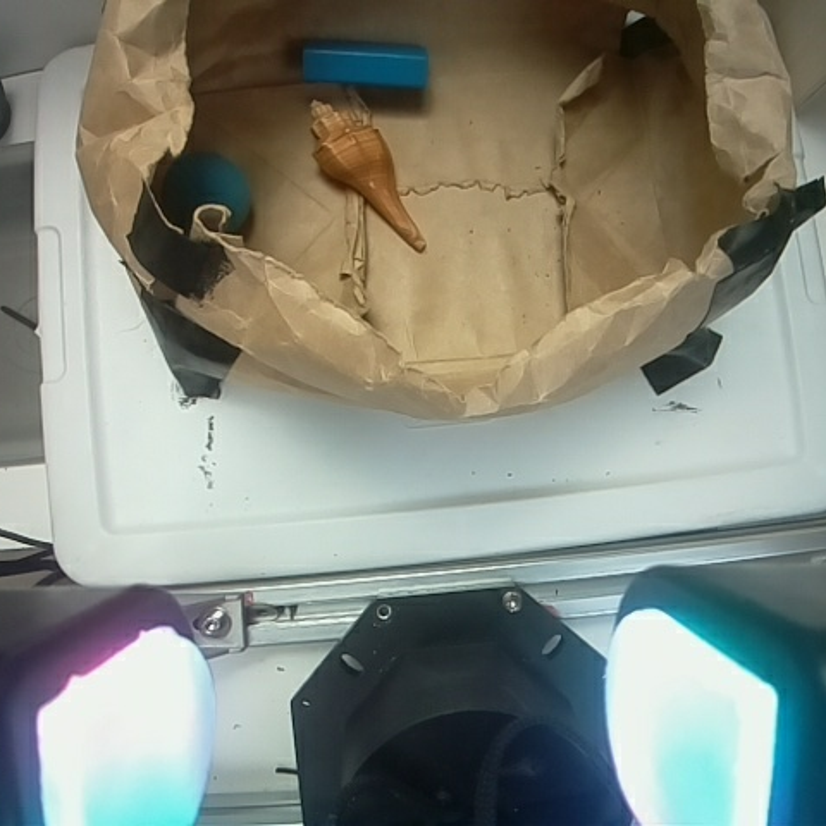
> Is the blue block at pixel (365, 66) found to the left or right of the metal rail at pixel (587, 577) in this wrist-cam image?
left
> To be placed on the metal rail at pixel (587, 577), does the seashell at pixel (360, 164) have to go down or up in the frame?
down
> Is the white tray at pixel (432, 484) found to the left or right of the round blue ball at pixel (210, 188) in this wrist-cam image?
right
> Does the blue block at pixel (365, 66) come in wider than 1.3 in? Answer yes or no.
No
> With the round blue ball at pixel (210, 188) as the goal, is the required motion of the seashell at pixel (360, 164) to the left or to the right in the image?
left
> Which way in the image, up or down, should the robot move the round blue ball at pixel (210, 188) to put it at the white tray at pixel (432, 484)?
down
